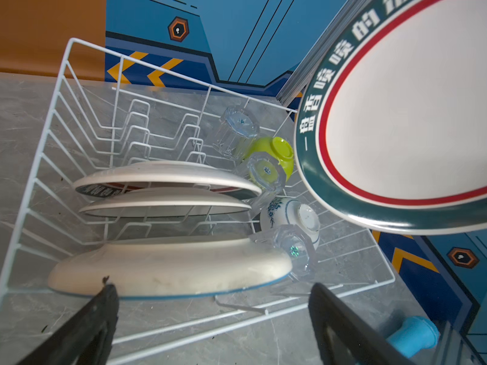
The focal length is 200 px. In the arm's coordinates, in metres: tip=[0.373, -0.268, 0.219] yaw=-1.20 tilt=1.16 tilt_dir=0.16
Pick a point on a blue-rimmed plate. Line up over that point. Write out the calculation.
Blue-rimmed plate: at (404, 143)
Where the gripper would land: (195, 303)
Gap right in the picture: about 0.125 m
Gap up in the picture: about 0.091 m
Picture right, in the arm's axes = (cos(yaw), sin(yaw)) = (cos(-1.20), sin(-1.20)) = (0.362, -0.932)
Picture up, in the arm's axes = (-sin(yaw), cos(yaw)) = (0.932, 0.362)
Move = gap right * picture right + gap up * picture up = 0.125 * (0.362, -0.932) + 0.091 * (0.932, 0.362) = (0.130, -0.084) m
Goal = tip + move = (0.373, -0.268) + (0.130, -0.084) = (0.503, -0.352) m
Length of the move = sqrt(0.130^2 + (-0.084)^2) = 0.155 m
Lined up to begin with (within 0.02 m)? 0.155 >= 0.02, so no
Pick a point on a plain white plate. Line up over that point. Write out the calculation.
Plain white plate: at (169, 268)
Where the gripper would land: (195, 303)
Gap right in the picture: about -0.016 m
Gap up in the picture: about 0.016 m
Picture right, in the arm's axes = (cos(yaw), sin(yaw)) = (cos(-1.20), sin(-1.20)) = (0.362, -0.932)
Picture up, in the arm's axes = (-sin(yaw), cos(yaw)) = (0.932, 0.362)
Move = gap right * picture right + gap up * picture up = -0.016 * (0.362, -0.932) + 0.016 * (0.932, 0.362) = (0.009, 0.021) m
Goal = tip + move = (0.373, -0.268) + (0.009, 0.021) = (0.382, -0.247) m
Length of the move = sqrt(0.009^2 + 0.021^2) = 0.023 m
Lined up to begin with (within 0.02 m)? 0.023 >= 0.02, so no
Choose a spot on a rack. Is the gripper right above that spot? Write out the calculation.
Rack: at (122, 123)
Where the gripper would land: (195, 303)
Gap right in the picture: about -0.088 m
Gap up in the picture: about 0.289 m
Picture right, in the arm's axes = (cos(yaw), sin(yaw)) = (cos(-1.20), sin(-1.20)) = (0.362, -0.932)
Picture up, in the arm's axes = (-sin(yaw), cos(yaw)) = (0.932, 0.362)
Move = gap right * picture right + gap up * picture up = -0.088 * (0.362, -0.932) + 0.289 * (0.932, 0.362) = (0.237, 0.187) m
Goal = tip + move = (0.373, -0.268) + (0.237, 0.187) = (0.610, -0.081) m
Length of the move = sqrt(0.237^2 + 0.187^2) = 0.302 m
Lined up (within 0.02 m)? 0.302 >= 0.02, so no
